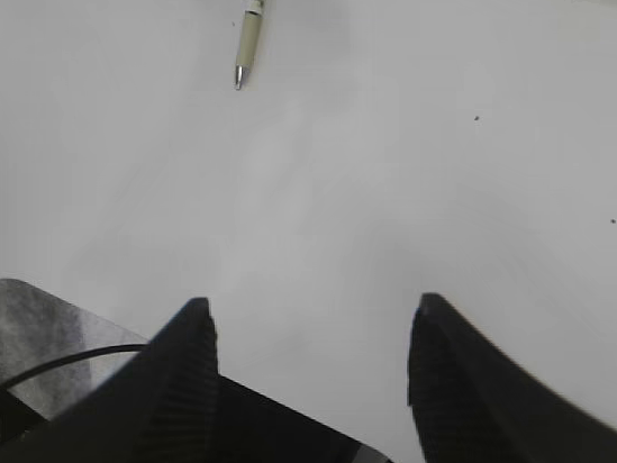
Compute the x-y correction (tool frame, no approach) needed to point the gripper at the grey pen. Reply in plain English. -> To aim the arm at the grey pen, jog it 3.7 centimeters left and 2.0 centimeters up.
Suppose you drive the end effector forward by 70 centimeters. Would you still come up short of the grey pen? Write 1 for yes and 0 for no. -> 0
